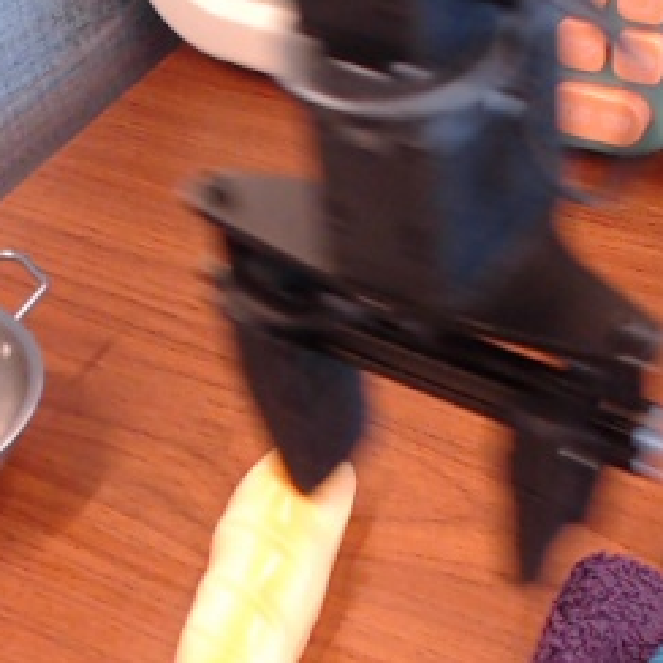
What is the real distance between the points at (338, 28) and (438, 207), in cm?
3.3
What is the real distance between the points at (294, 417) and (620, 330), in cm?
8.0
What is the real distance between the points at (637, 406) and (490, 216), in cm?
4.2
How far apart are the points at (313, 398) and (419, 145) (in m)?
0.083
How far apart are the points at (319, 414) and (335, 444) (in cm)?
1.2
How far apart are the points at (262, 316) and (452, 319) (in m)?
0.047
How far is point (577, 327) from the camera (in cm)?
28.7
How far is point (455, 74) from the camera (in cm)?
26.2
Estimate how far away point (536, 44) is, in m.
0.280
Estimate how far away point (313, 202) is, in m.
0.317
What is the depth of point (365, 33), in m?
0.258
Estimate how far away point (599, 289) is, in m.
0.294
